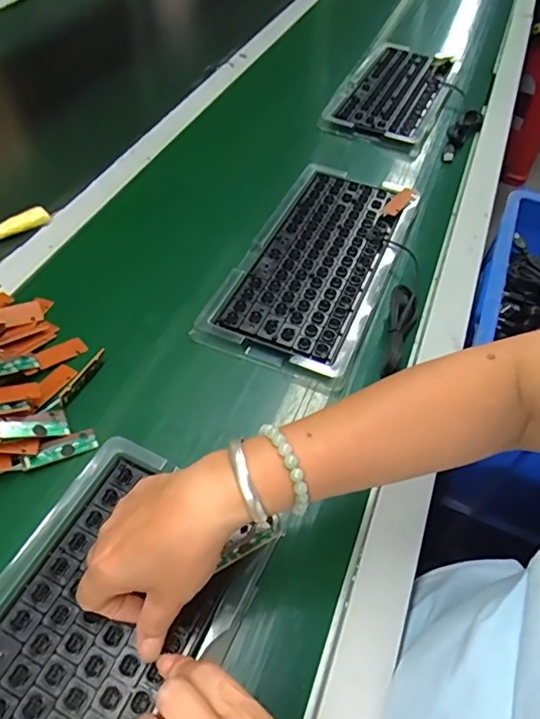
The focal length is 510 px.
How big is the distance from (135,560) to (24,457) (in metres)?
0.176

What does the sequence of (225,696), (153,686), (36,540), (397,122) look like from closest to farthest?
(225,696), (153,686), (36,540), (397,122)

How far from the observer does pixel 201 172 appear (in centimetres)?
129.6

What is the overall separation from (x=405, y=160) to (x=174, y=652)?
696 millimetres

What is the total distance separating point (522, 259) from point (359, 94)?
1.278 ft

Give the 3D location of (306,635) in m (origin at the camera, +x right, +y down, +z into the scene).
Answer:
(0.034, 0.254, 0.467)

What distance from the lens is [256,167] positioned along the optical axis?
1212mm

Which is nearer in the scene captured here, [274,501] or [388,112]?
[274,501]

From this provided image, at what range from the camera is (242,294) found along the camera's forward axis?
0.531 meters

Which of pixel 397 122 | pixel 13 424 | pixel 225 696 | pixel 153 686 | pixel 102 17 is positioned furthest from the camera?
pixel 102 17

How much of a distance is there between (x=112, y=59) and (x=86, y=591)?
1.757 m

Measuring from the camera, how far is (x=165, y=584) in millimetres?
288

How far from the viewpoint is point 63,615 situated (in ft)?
1.107

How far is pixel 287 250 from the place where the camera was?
575 mm

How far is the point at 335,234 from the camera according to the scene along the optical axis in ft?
1.966

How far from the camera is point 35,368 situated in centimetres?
46.1

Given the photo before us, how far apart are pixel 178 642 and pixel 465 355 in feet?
0.865

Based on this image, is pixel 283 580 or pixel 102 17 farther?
pixel 102 17

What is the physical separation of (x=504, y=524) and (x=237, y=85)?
1031 mm

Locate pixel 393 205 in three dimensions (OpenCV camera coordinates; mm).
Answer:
(153, -191, 629)

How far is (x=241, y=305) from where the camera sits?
52.2 centimetres

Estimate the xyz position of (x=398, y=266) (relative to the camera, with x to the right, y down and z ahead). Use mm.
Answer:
(150, -108, 592)

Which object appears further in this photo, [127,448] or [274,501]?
[127,448]
